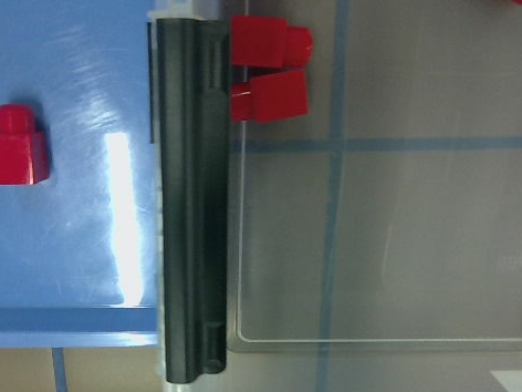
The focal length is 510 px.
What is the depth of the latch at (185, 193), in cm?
24.8
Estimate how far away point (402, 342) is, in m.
0.466
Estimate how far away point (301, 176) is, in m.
0.417
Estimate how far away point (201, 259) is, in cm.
25.8
